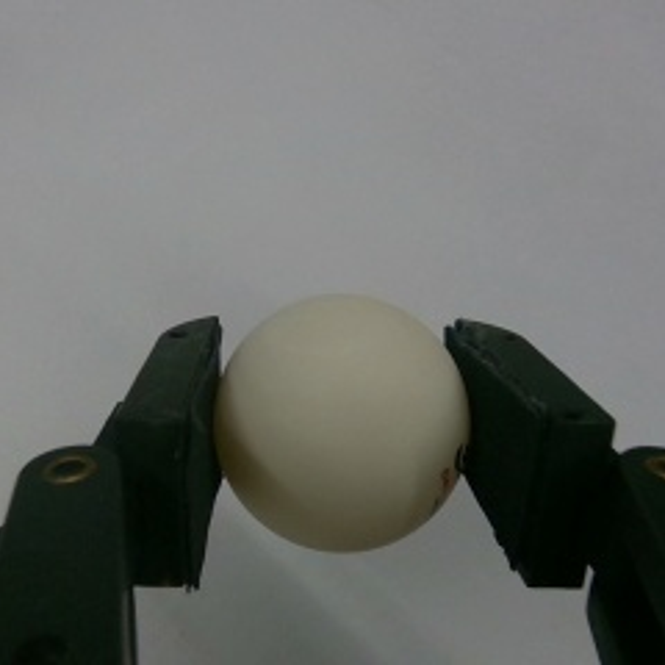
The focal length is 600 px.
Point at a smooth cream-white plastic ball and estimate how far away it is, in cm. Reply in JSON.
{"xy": [339, 397], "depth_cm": 8.1}
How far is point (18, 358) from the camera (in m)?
0.169
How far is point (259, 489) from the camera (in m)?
0.084
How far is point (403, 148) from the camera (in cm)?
22.8
